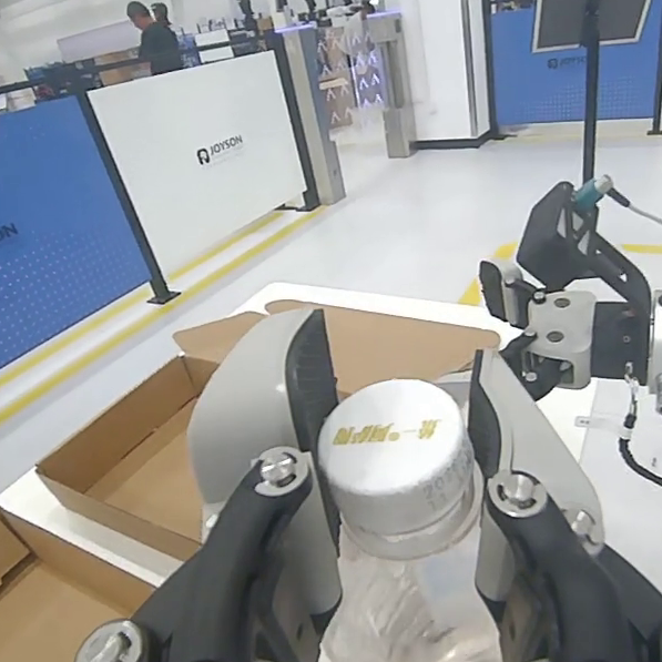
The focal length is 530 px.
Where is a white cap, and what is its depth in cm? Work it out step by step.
Pixel: (394, 450)
Edges: (372, 384), (428, 552)
Size in pixels = √((428 - 372)² + (552 - 384)²) = 177 px
Real size ≈ 4.0 cm
Distance from the camera = focal length × real size / size in pixels = 530 × 4.0 / 177 = 12.0 cm
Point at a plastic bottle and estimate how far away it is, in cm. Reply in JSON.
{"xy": [408, 633], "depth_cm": 41.4}
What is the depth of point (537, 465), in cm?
10.2
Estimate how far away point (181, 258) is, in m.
2.946
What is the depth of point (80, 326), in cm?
260.4
